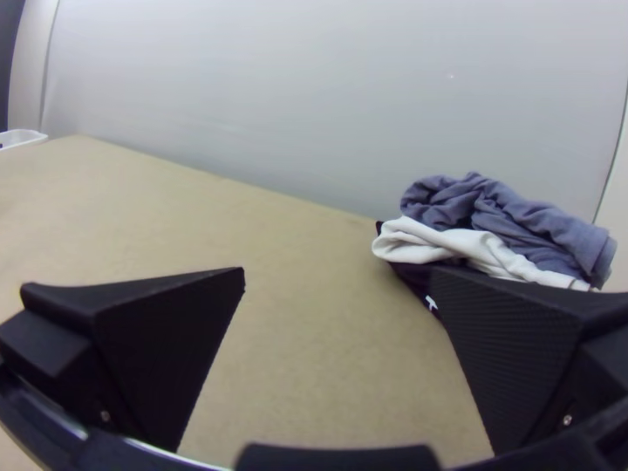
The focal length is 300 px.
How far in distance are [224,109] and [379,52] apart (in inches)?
13.81

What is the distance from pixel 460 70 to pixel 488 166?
20.5 cm

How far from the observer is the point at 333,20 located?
48.0 cm

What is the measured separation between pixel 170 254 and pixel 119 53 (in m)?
0.682

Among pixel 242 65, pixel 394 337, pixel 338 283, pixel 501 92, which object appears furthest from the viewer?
pixel 242 65

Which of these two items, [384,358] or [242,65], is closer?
[384,358]

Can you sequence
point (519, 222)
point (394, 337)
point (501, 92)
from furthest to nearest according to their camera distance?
point (501, 92)
point (394, 337)
point (519, 222)

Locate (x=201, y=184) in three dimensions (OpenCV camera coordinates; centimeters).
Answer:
(-22.2, -9.5, 55.2)

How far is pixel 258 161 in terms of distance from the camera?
624 millimetres

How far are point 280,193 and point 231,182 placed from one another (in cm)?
10.9

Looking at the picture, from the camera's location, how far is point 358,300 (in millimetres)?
332

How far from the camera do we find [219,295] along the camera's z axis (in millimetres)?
90

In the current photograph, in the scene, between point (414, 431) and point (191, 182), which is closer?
point (414, 431)

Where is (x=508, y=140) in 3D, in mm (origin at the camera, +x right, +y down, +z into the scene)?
(398, -186, 499)

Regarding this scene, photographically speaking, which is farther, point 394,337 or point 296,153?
point 296,153

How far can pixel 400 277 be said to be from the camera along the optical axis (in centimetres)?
38.8

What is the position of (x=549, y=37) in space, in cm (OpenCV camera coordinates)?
(49.9, -40.7, 37.9)

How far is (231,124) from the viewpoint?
23.86 inches

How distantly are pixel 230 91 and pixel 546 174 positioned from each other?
72.4 centimetres

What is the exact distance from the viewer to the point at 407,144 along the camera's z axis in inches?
21.64

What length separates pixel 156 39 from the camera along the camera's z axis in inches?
21.94

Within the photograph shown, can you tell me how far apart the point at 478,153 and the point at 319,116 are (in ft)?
1.095

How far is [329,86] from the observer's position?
0.537 meters
